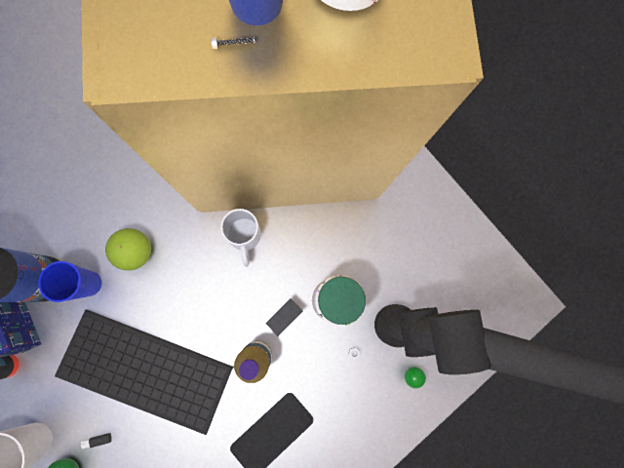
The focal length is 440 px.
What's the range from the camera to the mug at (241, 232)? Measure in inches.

34.3 inches or so.

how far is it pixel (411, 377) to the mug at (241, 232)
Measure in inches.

16.9 inches or so.

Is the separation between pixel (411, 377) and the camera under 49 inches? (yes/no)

yes

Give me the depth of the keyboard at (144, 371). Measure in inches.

Looks like 32.0 inches.

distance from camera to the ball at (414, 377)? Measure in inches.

Maybe 31.9 inches.

